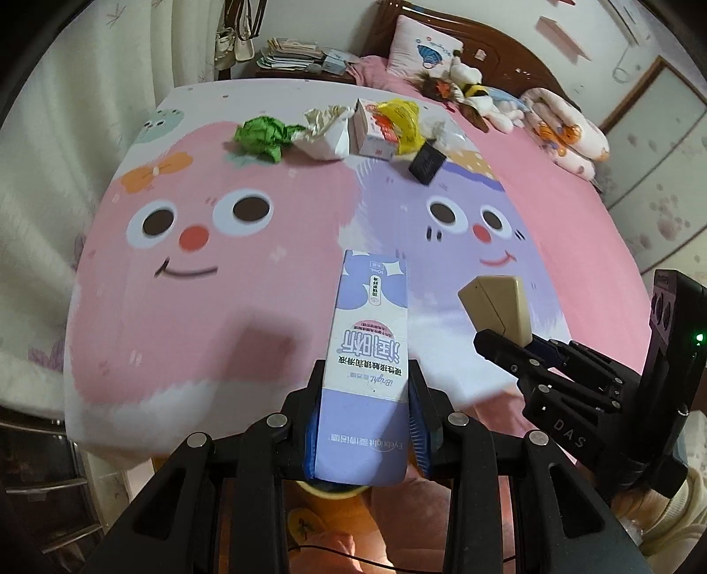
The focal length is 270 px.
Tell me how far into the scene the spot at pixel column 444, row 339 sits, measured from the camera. 26.0 centimeters
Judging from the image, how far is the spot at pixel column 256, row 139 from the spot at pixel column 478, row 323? 32.5 centimeters
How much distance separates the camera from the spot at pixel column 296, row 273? 24.6 centimeters
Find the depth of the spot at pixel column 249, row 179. 27.9 centimeters
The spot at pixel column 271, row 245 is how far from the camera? 25.1 centimeters
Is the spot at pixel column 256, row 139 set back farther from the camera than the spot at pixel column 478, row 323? yes
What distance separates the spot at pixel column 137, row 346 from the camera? 17.5 centimeters
